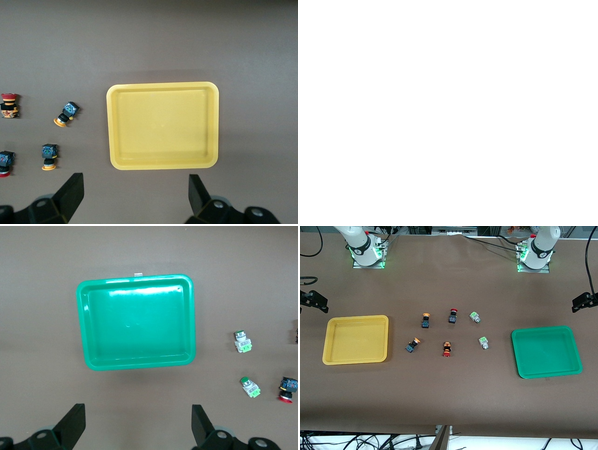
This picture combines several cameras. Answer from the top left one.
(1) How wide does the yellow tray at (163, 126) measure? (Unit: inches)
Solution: Something like 13.2in.
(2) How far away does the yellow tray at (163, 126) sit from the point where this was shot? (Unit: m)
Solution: Depth: 0.574m.
